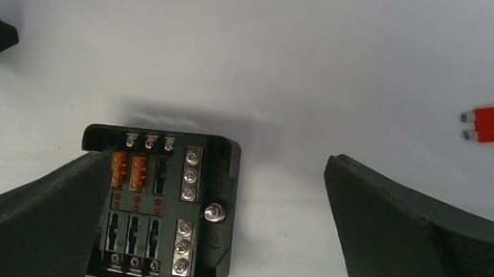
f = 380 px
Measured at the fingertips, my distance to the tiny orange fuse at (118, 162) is 8.4 cm.
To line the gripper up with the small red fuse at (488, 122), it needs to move 14.6 cm right.
